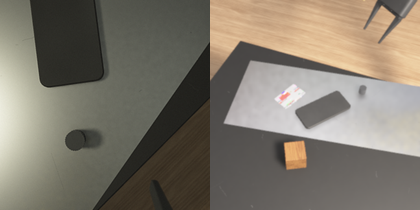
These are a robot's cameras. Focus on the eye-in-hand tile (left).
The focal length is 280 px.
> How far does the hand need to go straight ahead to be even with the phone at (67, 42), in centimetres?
23.8
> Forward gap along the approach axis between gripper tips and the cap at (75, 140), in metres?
0.162
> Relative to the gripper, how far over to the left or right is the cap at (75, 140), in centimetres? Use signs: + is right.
1.0
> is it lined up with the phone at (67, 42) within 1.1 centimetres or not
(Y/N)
N.
